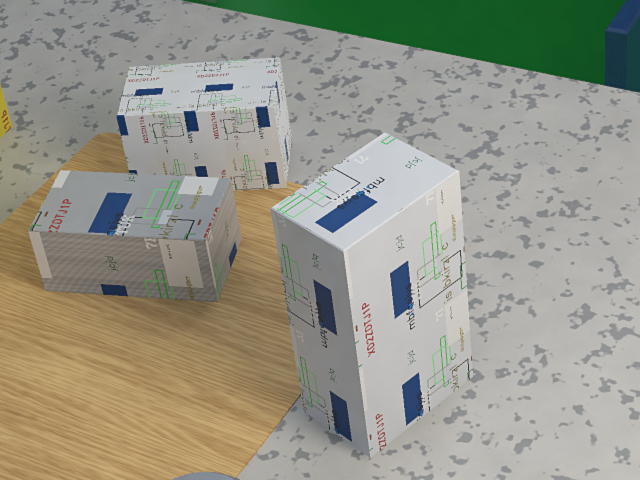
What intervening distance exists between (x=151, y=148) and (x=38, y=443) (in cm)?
26.0

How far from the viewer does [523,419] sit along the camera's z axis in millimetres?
1010

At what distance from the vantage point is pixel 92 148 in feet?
4.206

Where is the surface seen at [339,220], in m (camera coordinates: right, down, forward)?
(0.011, -0.011, 0.913)

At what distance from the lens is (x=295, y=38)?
137.6 cm

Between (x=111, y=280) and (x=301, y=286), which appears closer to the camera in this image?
(x=301, y=286)

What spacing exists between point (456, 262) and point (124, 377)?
0.813 ft

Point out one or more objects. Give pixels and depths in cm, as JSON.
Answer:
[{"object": "box", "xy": [376, 290], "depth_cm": 92.9}]

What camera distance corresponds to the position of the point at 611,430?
995mm

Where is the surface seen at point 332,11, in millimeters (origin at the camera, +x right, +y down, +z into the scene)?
(23, -423, 2999)

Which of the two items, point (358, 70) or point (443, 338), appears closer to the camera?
point (443, 338)

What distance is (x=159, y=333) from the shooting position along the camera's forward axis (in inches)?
43.54

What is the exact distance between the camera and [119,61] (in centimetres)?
137.9

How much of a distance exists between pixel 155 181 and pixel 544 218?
0.278 metres

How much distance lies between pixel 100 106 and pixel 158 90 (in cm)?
14.4

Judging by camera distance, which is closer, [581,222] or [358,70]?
[581,222]

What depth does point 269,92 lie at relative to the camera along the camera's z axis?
1181 millimetres

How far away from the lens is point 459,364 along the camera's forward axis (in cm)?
102.5
